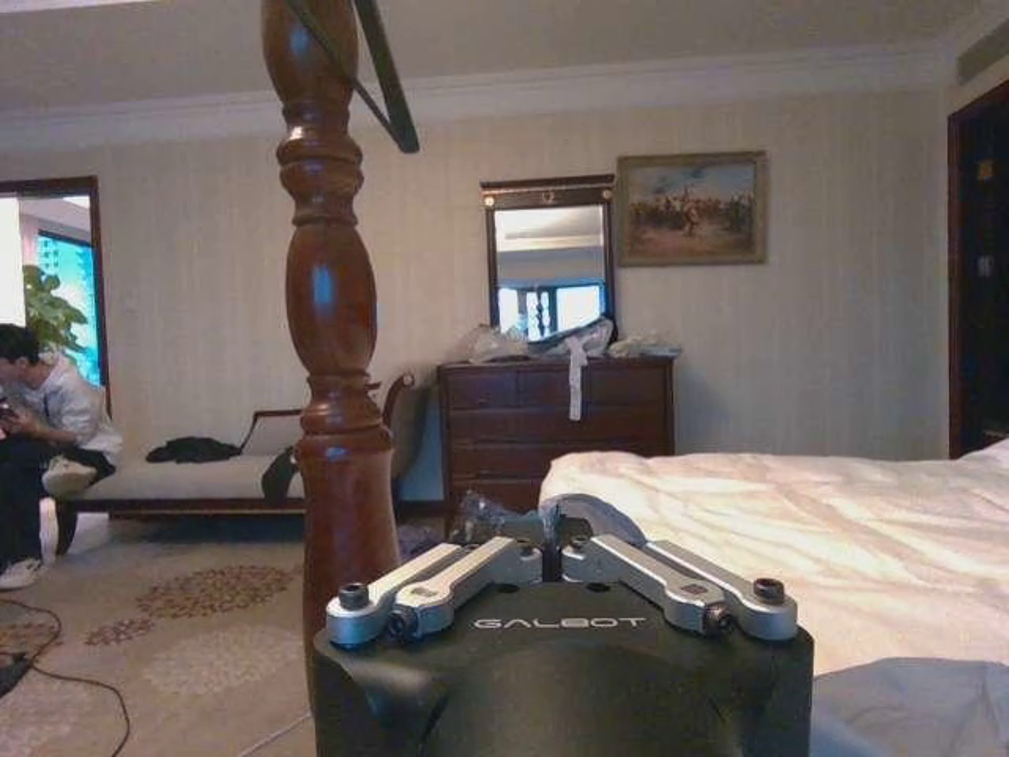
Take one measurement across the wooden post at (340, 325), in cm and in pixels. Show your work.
Actual span ≈ 7.6 cm
Opposite edges: (291, 329), (375, 323)
Apparent span = √((375 - 291)² + (329 - 323)²) = 84 px
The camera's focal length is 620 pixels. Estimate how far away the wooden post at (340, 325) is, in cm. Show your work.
Depth = focal length × actual span / apparent span = 620 × 7.6 / 84 = 56.1 cm
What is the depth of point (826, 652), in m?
0.548
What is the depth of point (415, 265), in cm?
362.8
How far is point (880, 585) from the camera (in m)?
0.673
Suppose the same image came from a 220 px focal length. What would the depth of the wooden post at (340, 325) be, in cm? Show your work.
Depth = focal length × actual span / apparent span = 220 × 7.6 / 84 = 19.9 cm
